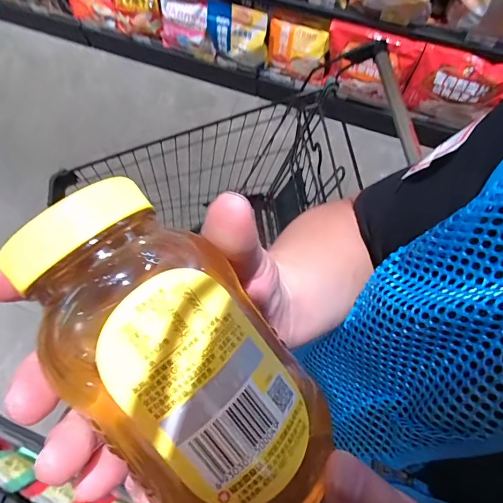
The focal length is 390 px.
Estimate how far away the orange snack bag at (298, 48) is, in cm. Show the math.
Edges: (301, 20), (301, 81)
Actual size ≈ 22.5 cm
Size in pixels = 81 - 20 = 61 px
Depth = focal length · actual size / size in pixels = 390 · 22.5 / 61 = 143.9 cm
